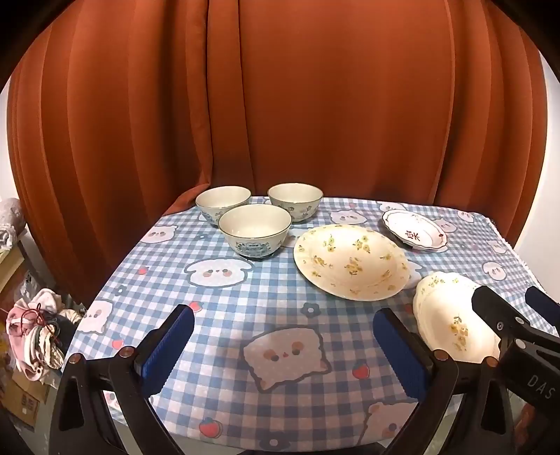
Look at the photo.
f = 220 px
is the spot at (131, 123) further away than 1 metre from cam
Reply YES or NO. NO.
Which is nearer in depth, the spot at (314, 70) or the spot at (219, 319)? The spot at (219, 319).
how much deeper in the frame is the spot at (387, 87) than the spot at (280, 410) 0.225 metres.
